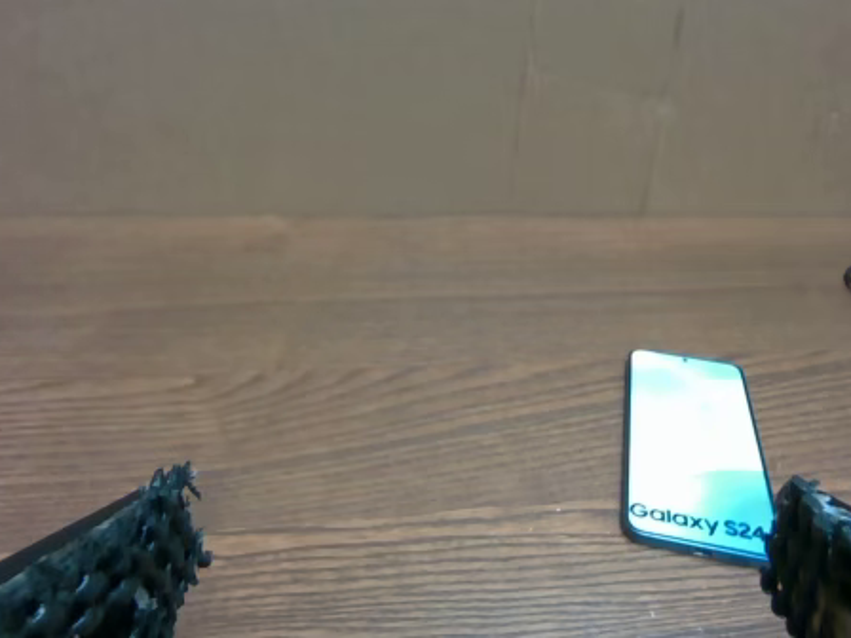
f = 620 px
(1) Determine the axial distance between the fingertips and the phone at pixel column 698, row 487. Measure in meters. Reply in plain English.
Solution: About 0.170 meters along the axis.
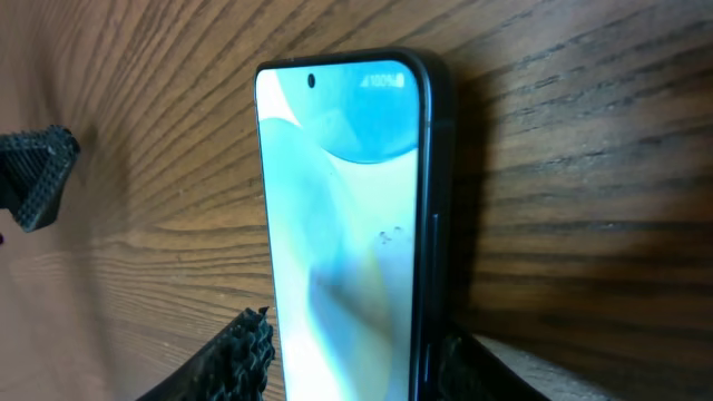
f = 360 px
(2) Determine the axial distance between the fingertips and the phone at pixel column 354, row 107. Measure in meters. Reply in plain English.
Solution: About 0.012 meters along the axis.
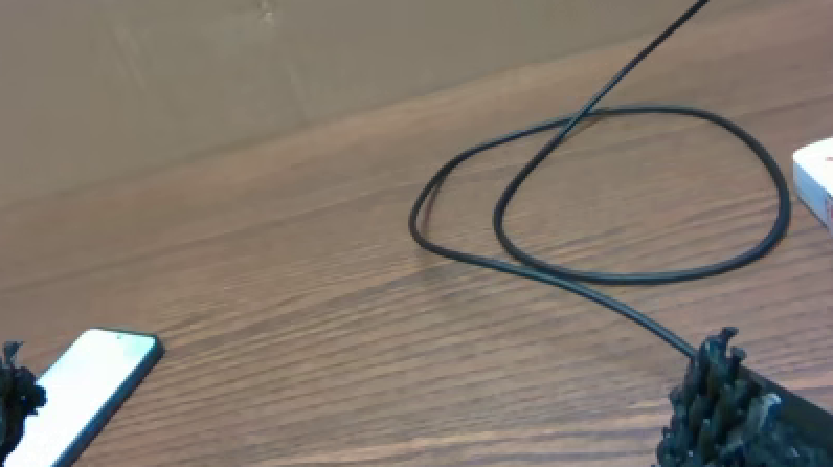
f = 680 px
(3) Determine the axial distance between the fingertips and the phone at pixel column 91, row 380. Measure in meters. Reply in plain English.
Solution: About 0.238 meters along the axis.
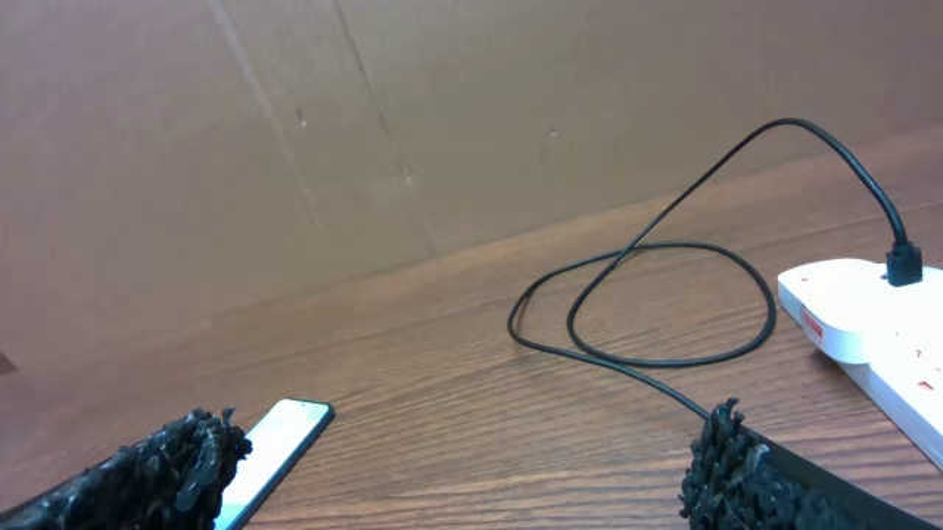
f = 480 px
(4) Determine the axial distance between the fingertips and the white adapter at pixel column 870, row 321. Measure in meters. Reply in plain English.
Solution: About 0.146 meters along the axis.
